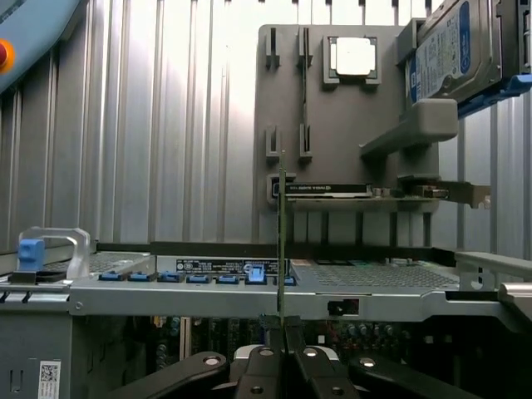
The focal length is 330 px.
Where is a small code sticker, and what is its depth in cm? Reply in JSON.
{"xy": [49, 375], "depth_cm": 20.7}
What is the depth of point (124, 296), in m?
0.20
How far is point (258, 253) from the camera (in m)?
0.36
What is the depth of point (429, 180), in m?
0.33
